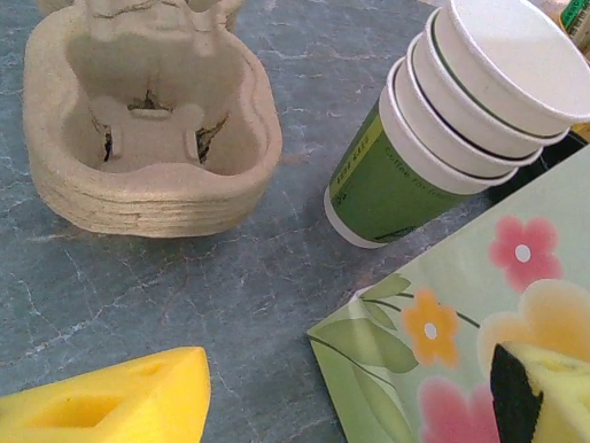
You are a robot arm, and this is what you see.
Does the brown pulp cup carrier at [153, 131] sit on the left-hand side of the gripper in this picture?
yes
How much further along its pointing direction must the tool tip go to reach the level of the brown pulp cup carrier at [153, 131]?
158 millimeters along the approach axis.
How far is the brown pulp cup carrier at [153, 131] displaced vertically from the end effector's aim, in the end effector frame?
A correction of 2 millimeters up.
